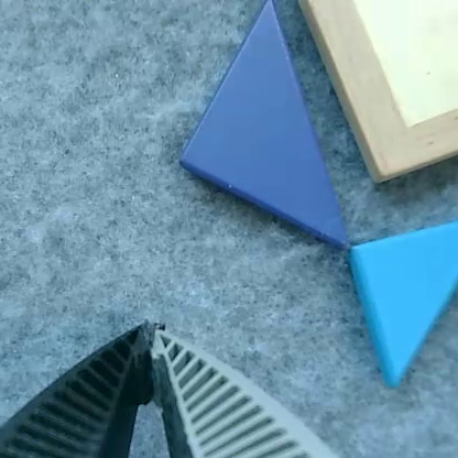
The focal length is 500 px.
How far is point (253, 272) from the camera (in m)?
0.13
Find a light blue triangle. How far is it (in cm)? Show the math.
Location: (411, 286)
Edge pixels: (354, 246), (448, 301)
Apparent span = √((448 − 354)² + (301 − 246)²) = 109 px
True span ≈ 2.4 cm
Distance = focal length × true span / apparent span = 500 × 2.4 / 109 = 11.0 cm
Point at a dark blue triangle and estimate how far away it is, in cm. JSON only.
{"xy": [268, 144], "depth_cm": 12.2}
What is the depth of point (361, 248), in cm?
11.7
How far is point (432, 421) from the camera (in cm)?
11.9
